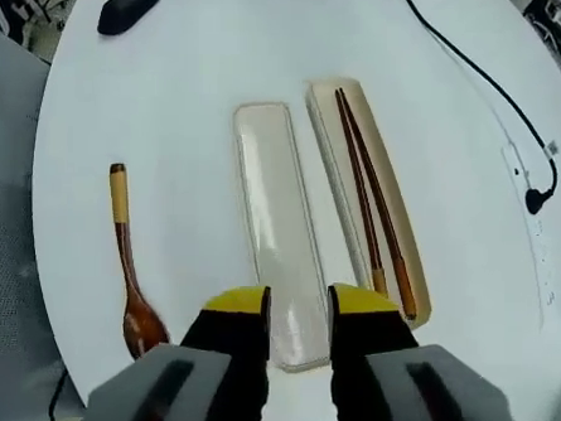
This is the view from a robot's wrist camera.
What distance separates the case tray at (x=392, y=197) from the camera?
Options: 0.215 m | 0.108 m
0.215 m

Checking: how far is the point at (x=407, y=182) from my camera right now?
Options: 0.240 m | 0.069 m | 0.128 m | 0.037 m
0.240 m

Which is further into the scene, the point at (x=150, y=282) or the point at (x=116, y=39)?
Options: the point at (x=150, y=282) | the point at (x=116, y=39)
the point at (x=116, y=39)

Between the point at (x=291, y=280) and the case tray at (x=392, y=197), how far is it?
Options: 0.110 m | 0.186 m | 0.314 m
0.110 m

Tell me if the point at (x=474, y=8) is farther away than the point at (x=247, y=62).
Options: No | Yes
Yes

